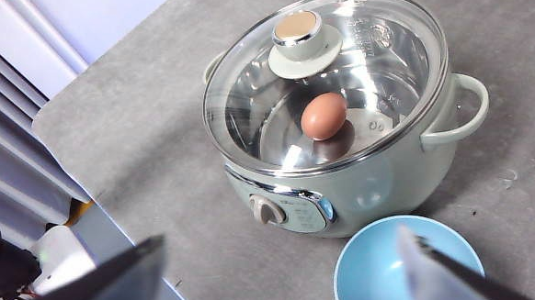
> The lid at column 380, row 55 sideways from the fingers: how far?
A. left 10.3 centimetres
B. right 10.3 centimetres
B
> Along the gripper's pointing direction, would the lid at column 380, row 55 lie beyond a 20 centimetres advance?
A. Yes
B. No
A
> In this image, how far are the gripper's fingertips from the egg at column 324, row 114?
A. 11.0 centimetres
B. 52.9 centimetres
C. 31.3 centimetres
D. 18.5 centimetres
C
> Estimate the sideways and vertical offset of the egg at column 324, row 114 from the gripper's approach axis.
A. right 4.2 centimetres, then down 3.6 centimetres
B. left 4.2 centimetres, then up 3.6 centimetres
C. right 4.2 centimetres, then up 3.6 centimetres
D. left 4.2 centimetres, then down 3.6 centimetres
A
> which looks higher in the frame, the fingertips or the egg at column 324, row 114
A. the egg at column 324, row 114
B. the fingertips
A
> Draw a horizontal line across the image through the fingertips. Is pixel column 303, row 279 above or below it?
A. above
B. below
B
